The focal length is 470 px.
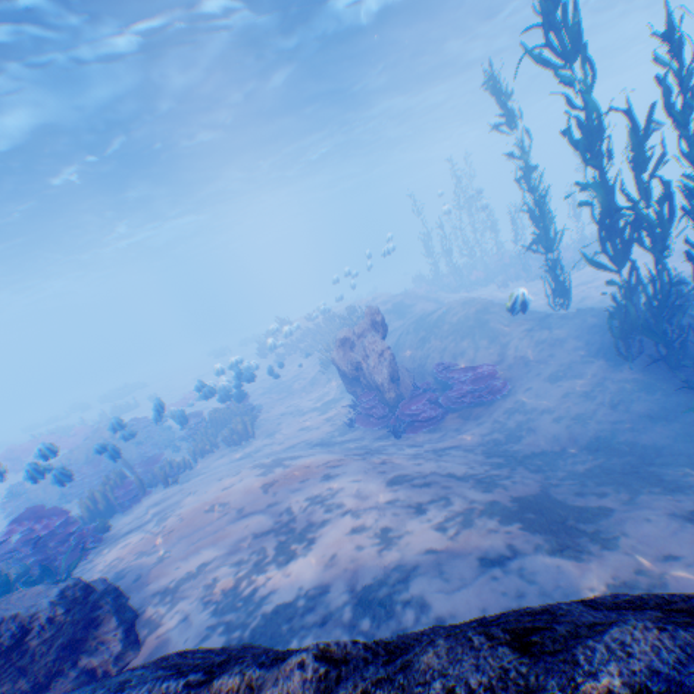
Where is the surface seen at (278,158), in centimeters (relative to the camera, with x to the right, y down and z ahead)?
(-484, -1353, 3600)

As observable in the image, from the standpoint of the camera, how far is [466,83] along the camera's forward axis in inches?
1361

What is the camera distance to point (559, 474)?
22.4 ft

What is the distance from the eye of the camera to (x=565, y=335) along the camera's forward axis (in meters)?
11.2

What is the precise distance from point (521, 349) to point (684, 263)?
33.7 ft

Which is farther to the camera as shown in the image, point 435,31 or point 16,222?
point 16,222

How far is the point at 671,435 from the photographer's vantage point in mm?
7251

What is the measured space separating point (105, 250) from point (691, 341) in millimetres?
48110

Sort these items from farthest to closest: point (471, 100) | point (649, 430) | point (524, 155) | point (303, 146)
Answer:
point (471, 100) → point (303, 146) → point (524, 155) → point (649, 430)

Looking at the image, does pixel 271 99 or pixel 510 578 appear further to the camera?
pixel 271 99

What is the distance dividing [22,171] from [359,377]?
19017mm

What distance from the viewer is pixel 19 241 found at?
32915 millimetres

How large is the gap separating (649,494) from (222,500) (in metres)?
6.16

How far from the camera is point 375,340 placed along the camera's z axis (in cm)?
1257

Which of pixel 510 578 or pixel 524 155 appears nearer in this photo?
pixel 510 578

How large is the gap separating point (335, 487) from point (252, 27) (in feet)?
55.8

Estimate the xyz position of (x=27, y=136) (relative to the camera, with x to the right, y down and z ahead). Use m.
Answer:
(-11.94, -7.79, 19.19)

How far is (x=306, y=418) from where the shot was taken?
1611 centimetres

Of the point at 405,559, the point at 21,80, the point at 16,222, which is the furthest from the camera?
the point at 16,222

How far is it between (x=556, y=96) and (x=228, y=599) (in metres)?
62.5

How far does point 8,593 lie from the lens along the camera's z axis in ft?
16.1

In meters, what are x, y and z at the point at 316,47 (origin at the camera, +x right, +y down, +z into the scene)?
(-1.15, -12.17, 20.68)

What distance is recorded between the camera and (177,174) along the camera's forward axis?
3086cm
